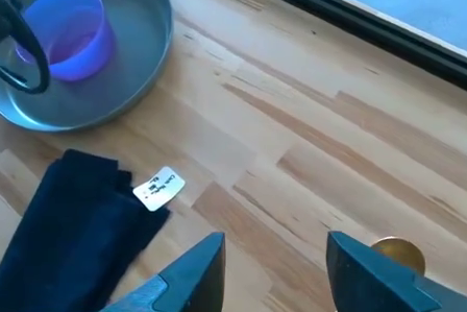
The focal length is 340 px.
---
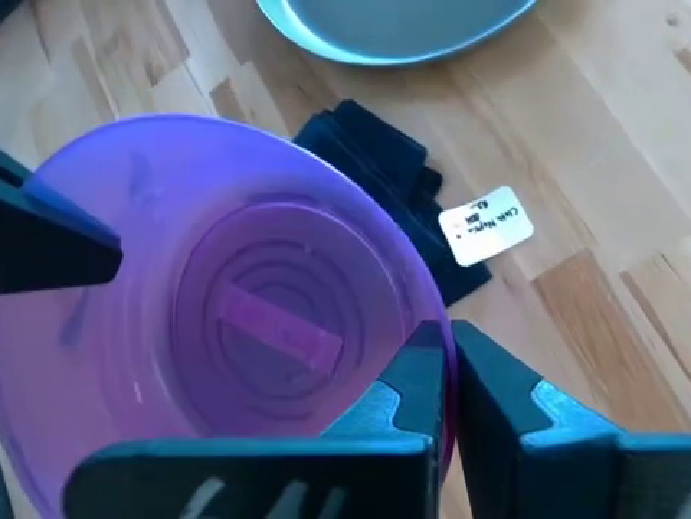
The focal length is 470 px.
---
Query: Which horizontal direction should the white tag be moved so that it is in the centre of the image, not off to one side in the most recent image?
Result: Left.
